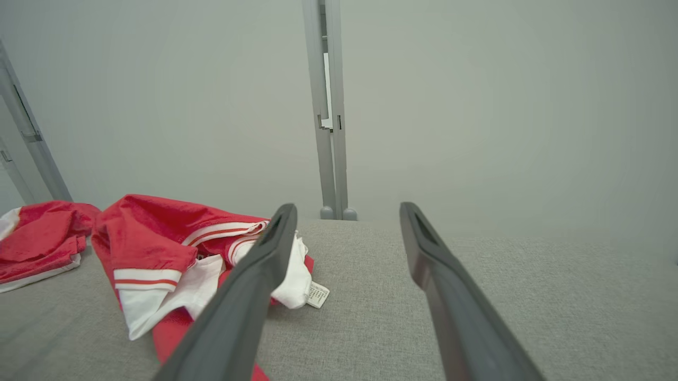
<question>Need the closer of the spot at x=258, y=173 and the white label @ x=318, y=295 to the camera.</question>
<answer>The white label @ x=318, y=295.</answer>
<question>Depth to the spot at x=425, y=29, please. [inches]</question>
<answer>21.7 inches.</answer>
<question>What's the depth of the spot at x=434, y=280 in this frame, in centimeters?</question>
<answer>7.5 centimeters.</answer>
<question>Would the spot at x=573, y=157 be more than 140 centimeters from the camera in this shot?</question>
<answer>No.</answer>
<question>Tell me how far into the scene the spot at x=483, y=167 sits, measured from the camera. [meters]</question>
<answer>0.640 meters.</answer>
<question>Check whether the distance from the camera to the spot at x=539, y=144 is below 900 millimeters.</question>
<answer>Yes.</answer>
